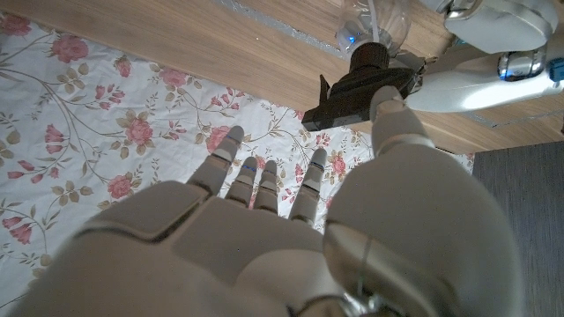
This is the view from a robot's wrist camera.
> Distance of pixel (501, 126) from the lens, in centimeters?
54.1 cm from the camera.
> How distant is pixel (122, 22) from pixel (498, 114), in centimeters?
Roughly 85.6 cm.
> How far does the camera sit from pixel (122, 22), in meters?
Pixel (122, 22) sits about 0.375 m away.
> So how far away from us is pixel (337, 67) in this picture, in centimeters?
It's roughly 40.6 cm from the lens.
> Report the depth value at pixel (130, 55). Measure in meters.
It's roughly 0.474 m from the lens.
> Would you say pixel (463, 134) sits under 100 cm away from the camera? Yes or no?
Yes.
